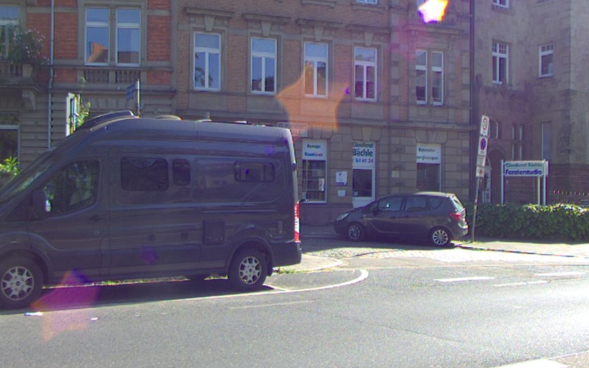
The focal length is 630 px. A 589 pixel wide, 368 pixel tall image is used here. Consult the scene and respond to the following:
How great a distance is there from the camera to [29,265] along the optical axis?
807cm

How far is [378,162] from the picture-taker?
27.1 m

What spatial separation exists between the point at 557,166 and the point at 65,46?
22233 mm

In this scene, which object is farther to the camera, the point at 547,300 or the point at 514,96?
the point at 514,96

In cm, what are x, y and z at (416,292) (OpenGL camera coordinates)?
(200, -174, -1073)

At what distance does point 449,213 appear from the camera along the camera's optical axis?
786 inches

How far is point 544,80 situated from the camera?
3090 centimetres

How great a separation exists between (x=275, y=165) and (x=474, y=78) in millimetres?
20855

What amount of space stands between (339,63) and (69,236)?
19.5 metres

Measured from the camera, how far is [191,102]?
23.8 metres

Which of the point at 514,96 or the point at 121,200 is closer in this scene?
the point at 121,200

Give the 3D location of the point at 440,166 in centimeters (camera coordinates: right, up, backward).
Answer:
(629, 76, -2835)

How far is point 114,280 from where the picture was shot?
8859mm

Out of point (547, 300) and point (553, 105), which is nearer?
point (547, 300)

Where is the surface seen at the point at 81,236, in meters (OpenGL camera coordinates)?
(-2.99, -0.70, -8.50)

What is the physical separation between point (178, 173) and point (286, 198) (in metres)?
2.08

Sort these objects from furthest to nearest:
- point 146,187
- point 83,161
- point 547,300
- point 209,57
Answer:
point 209,57
point 547,300
point 146,187
point 83,161

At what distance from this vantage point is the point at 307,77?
27.7 meters

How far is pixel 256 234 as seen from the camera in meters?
10.3

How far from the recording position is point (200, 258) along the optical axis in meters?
9.77

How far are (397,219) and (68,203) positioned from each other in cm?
1257

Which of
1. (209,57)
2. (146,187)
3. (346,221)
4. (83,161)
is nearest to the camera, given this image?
(83,161)

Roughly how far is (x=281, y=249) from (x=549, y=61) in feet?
79.2
